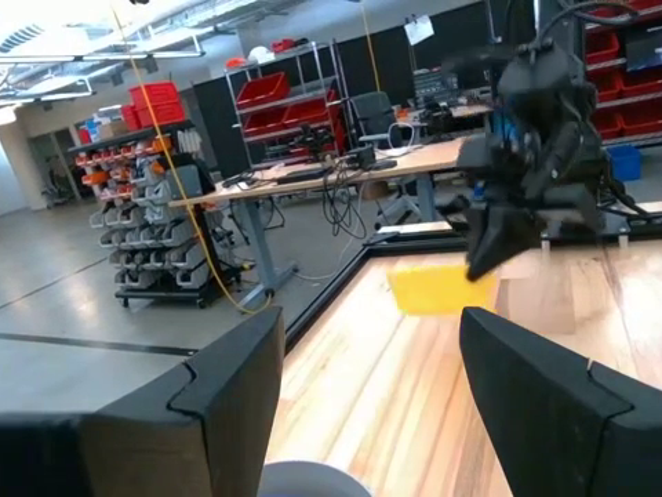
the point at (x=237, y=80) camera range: 18 feet.
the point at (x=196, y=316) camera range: 10 feet.
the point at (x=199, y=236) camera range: 10 feet.
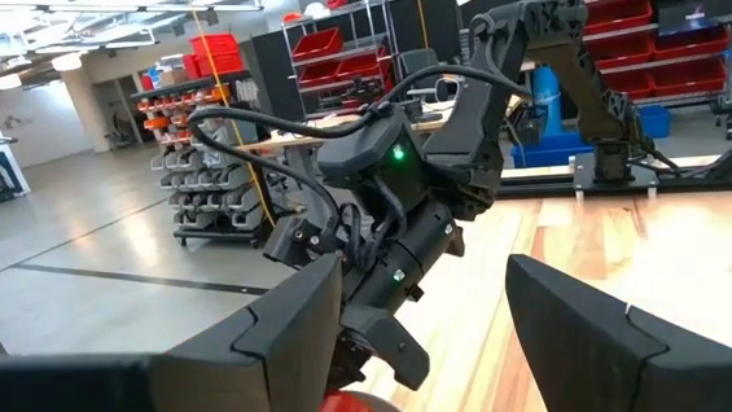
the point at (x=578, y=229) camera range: 2 feet.
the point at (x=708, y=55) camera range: 11 feet.
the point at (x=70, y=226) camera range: 15 feet.
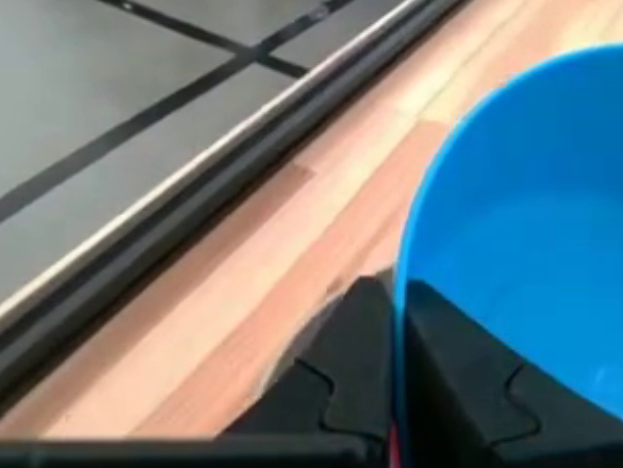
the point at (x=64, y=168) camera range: 6 feet.
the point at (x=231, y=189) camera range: 1 foot.
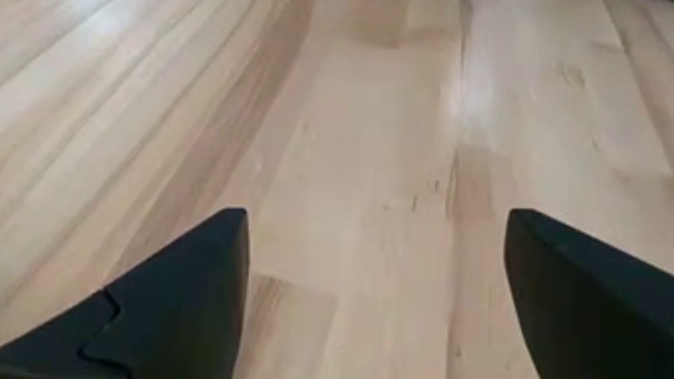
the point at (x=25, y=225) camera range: 1 foot.
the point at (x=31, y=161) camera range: 1 foot.
